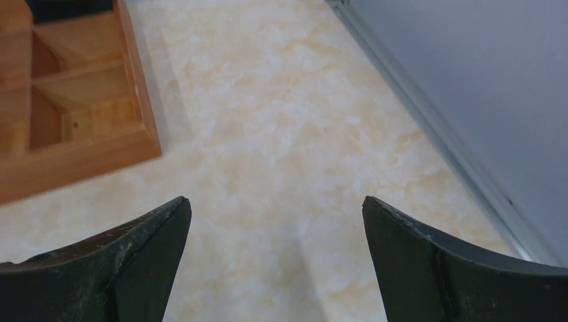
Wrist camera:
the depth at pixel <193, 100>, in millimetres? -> 312 millimetres
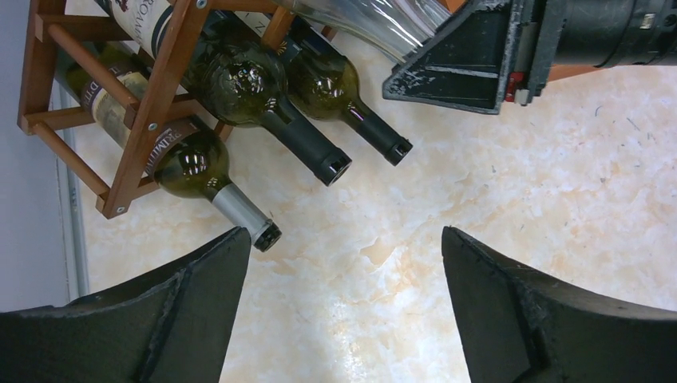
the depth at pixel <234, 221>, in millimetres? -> 326 millimetres
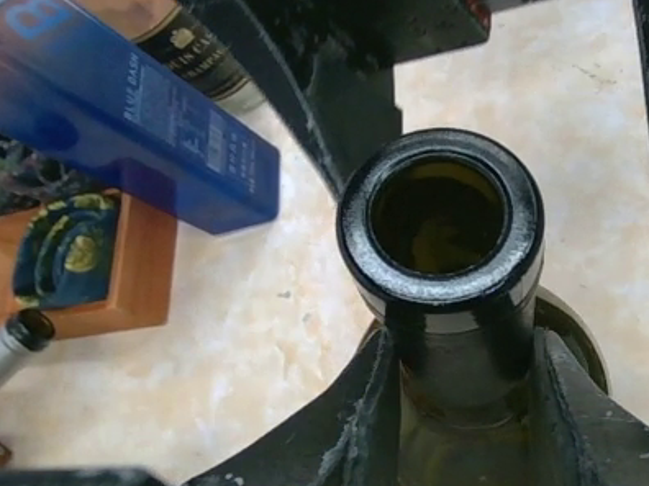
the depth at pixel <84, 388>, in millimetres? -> 563 millimetres
